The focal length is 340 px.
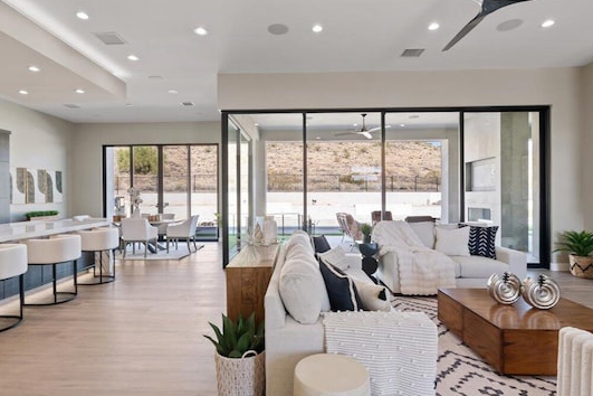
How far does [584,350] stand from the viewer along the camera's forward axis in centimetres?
133

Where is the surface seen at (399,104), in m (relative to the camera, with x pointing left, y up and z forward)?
(-1.74, 1.59, 5.77)

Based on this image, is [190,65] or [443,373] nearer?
[443,373]

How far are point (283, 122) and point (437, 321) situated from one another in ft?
13.2

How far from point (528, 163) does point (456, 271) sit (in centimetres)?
311

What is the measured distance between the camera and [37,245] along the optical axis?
12.7 feet

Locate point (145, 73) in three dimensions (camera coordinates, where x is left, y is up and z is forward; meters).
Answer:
(2.53, 2.09, 5.53)

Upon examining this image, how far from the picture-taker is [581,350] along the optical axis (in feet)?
4.42

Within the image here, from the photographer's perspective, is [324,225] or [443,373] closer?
[443,373]

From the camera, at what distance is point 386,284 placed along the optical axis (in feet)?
15.1

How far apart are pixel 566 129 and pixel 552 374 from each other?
485 centimetres

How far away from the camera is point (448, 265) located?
424cm

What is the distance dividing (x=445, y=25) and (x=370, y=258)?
3.03 meters

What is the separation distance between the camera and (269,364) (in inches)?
76.5

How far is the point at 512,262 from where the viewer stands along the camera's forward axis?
14.3 feet

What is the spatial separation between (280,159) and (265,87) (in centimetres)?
134

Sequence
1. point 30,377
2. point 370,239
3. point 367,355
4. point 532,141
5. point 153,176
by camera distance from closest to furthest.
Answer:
point 367,355, point 30,377, point 370,239, point 532,141, point 153,176

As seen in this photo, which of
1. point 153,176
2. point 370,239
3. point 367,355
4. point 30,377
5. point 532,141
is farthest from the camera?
point 153,176

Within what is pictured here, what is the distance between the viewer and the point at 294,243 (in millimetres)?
3081

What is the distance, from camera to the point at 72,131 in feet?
29.8

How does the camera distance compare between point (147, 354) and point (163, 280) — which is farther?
point (163, 280)

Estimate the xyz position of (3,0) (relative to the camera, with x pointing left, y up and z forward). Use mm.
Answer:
(2943, 1984, 3249)

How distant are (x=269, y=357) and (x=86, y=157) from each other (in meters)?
9.43
